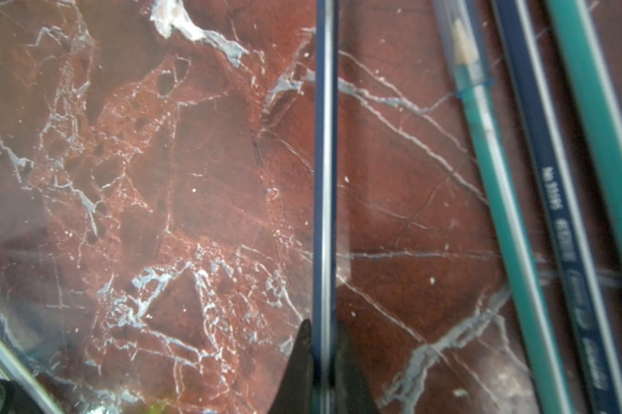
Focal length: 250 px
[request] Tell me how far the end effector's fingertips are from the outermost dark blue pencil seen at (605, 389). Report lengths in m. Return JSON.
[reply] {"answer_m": 0.082}
